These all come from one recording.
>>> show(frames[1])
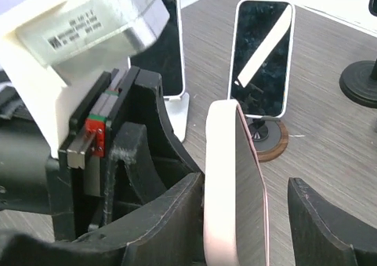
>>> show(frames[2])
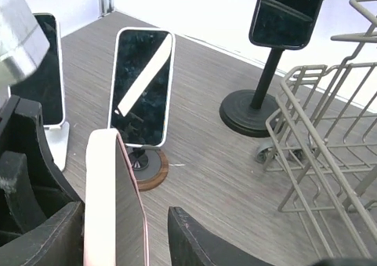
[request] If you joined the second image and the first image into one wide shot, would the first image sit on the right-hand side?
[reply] No.
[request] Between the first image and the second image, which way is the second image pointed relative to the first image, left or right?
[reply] Right.
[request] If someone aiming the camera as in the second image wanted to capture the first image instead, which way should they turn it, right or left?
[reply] Left.
